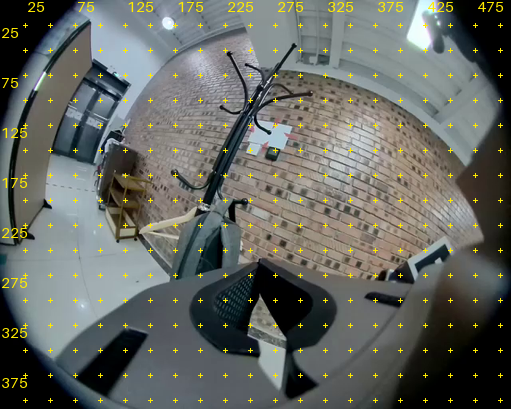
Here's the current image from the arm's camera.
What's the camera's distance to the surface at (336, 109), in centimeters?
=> about 70.0 cm
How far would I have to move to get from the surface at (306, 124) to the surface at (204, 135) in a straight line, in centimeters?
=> about 91.9 cm
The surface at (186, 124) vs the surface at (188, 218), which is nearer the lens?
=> the surface at (188, 218)
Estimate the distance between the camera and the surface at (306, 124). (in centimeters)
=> about 75.9 cm
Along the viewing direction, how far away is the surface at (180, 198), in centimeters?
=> about 101.3 cm
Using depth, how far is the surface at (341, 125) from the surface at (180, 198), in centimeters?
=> about 147.3 cm
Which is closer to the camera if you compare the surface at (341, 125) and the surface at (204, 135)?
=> the surface at (341, 125)
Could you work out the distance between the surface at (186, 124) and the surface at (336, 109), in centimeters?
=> about 150.7 cm
